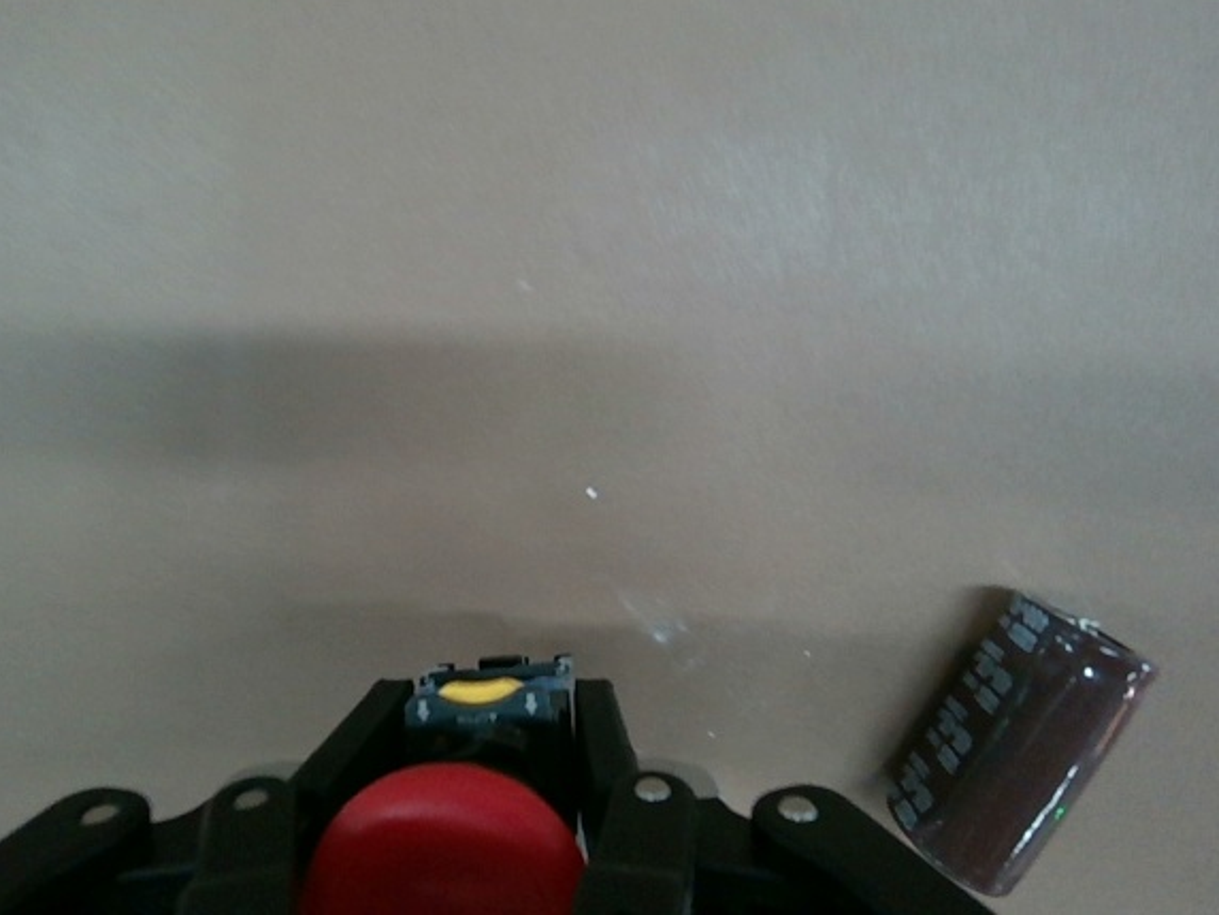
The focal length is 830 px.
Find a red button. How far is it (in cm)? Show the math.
Location: (442, 847)
Endpoints: (322, 838), (574, 838)
Size in pixels = 574 - 322 = 252 px
True size ≈ 3.3 cm
Depth = focal length · true size / size in pixels = 830 · 3.3 / 252 = 10.9 cm
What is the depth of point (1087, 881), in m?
0.21
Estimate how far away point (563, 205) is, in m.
0.19
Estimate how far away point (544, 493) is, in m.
0.20
